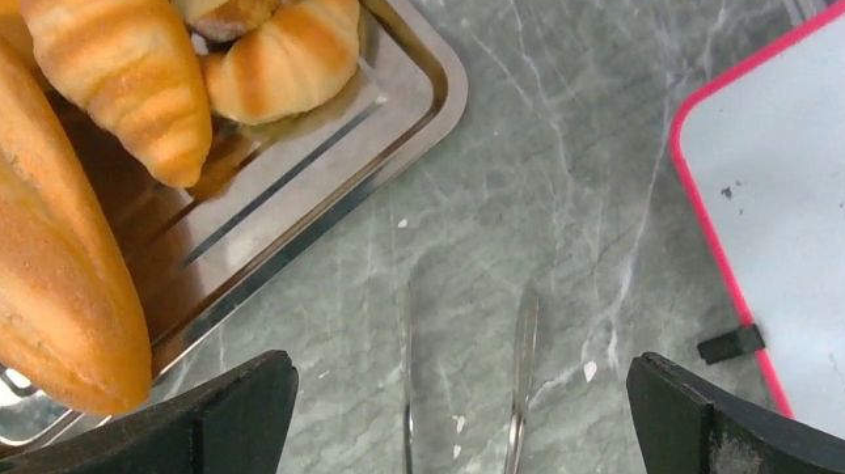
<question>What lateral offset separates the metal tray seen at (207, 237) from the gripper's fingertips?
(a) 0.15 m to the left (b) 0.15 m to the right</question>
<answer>a</answer>
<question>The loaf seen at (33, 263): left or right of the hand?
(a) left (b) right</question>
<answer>a</answer>
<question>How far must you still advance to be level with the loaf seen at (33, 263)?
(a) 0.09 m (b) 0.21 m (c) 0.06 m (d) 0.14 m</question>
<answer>a</answer>
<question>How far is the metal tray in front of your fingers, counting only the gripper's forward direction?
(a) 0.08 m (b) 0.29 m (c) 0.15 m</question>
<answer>c</answer>
